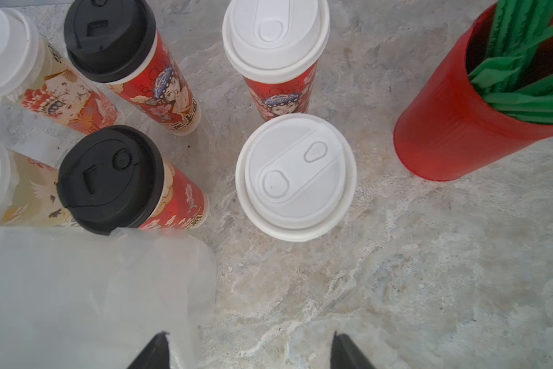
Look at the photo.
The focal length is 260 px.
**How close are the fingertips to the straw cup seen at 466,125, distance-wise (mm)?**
approximately 244 mm

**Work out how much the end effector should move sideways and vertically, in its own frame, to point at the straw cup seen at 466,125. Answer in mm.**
right: 177 mm / up: 39 mm

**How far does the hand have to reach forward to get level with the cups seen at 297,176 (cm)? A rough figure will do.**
approximately 11 cm

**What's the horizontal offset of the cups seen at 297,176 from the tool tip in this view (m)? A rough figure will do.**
right: 0.03 m

